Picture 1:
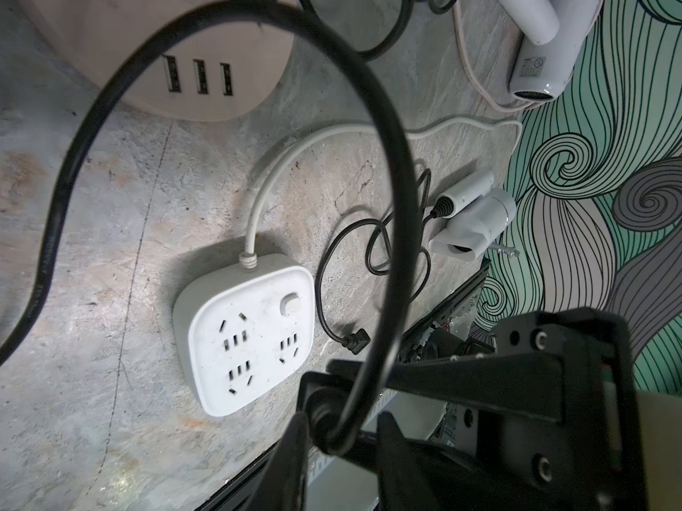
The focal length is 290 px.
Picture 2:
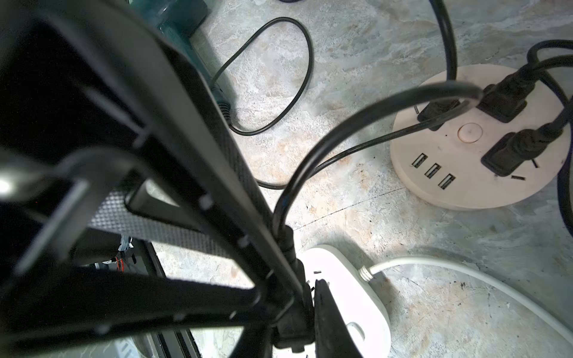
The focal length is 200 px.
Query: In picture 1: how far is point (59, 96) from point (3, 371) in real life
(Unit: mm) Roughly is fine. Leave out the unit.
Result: 121
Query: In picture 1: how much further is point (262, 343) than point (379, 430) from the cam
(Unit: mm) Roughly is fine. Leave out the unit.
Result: 126
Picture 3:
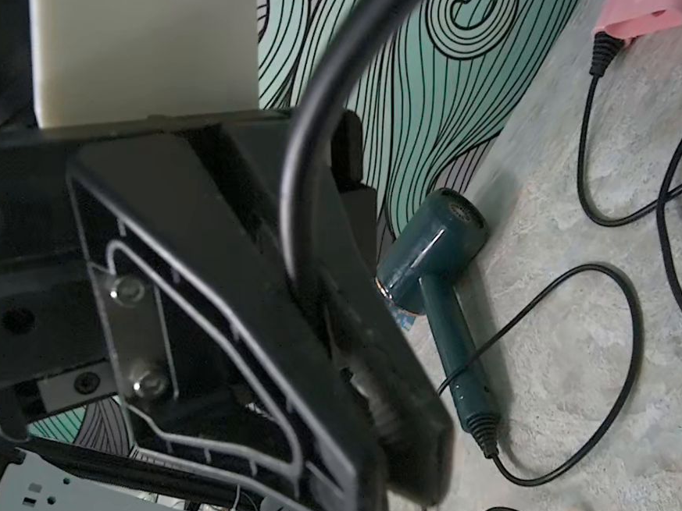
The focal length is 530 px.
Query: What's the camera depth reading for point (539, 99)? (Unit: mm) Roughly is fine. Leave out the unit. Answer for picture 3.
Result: 551
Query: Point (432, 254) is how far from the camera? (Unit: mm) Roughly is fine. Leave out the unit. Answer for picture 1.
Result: 443
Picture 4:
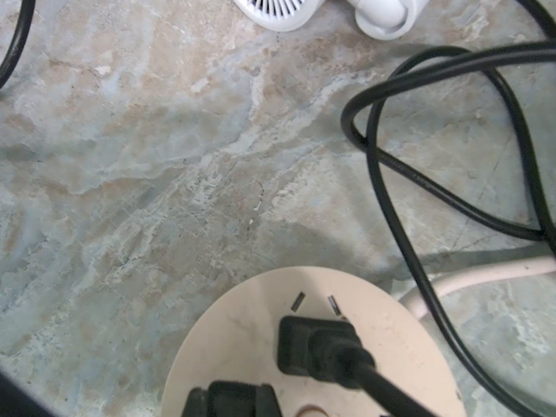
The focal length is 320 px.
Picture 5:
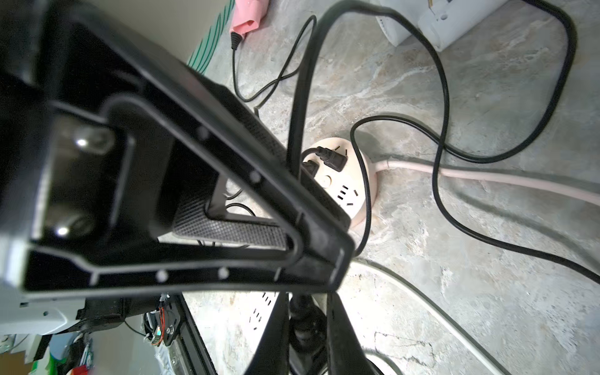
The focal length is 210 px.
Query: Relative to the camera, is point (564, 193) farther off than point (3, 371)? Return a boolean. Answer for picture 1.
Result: True
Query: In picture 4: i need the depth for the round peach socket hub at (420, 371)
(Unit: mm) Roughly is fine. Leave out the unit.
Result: 122
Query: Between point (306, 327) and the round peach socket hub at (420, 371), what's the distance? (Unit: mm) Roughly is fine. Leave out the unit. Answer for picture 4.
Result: 46
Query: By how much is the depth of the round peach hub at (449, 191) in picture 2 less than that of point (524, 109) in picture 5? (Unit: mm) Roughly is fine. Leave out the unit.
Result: 32
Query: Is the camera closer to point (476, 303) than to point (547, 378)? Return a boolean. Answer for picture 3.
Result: False
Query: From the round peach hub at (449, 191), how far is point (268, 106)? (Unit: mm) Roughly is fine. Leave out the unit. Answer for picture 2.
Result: 213
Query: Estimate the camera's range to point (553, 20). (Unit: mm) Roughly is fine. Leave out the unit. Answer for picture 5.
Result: 186
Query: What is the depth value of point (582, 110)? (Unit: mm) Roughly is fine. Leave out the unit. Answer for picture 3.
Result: 477
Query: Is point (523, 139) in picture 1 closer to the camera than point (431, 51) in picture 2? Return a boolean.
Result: False
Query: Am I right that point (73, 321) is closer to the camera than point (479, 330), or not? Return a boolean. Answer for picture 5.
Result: False
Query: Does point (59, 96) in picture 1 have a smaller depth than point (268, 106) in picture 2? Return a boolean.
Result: True
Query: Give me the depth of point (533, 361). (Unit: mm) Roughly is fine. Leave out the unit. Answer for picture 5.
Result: 159
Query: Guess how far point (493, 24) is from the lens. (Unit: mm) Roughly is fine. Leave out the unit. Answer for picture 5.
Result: 212
